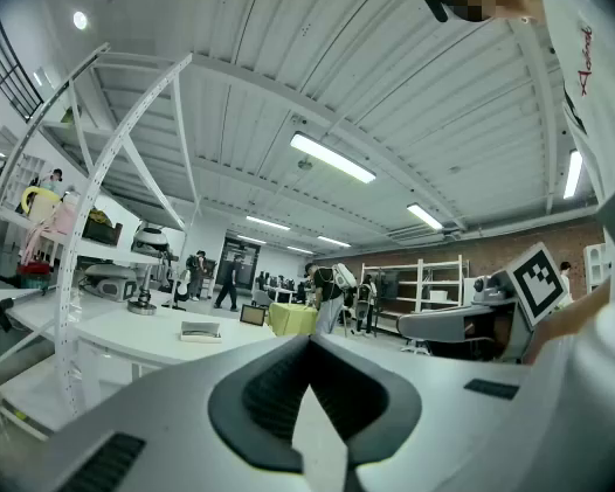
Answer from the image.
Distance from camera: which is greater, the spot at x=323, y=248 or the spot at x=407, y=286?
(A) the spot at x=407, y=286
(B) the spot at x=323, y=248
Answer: B
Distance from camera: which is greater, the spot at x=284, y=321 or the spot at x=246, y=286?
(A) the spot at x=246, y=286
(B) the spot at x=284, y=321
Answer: A
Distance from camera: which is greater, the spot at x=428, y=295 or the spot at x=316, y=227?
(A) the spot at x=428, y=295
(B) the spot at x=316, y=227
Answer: B
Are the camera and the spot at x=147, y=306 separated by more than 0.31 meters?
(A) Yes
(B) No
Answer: A
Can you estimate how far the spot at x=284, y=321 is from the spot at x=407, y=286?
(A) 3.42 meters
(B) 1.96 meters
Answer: A
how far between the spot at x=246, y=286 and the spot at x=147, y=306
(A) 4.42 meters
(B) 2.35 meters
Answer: A
